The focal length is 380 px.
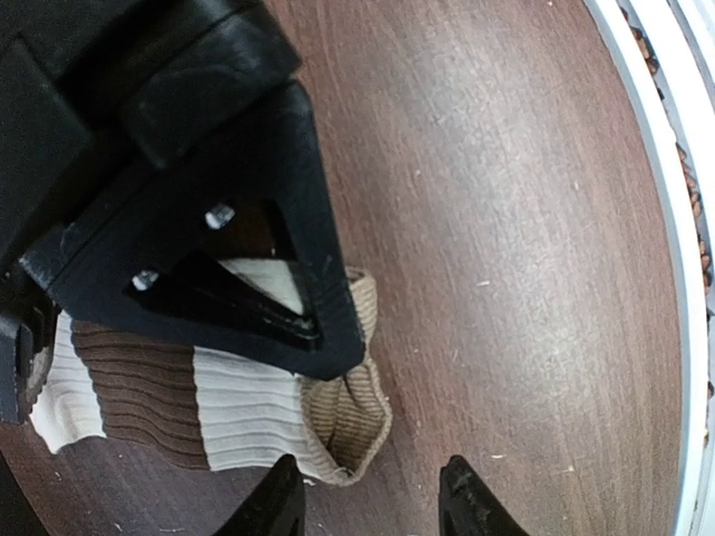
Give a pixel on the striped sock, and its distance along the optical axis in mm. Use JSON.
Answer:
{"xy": [145, 385], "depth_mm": 119}

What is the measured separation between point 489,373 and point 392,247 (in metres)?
0.053

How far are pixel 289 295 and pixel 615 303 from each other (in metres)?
0.110

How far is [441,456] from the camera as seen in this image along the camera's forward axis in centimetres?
12.4

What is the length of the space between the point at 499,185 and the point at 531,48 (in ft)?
0.170

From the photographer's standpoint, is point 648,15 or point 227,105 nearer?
point 227,105

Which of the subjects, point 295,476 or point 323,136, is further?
point 323,136

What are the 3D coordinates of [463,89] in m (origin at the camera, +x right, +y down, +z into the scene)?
(0.031, -0.061, 0.108)

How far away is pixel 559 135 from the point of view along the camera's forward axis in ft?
0.351

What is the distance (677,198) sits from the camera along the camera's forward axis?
0.342ft

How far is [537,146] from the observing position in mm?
108

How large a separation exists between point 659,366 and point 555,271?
0.207ft

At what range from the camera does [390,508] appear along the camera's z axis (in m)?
0.128

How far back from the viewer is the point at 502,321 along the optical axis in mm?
116

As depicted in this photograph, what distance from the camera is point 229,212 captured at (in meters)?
0.066

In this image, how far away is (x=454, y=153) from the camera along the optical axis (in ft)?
0.364

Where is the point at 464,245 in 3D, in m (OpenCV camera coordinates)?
(0.030, -0.011, 0.114)

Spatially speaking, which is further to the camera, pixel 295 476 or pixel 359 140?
pixel 359 140
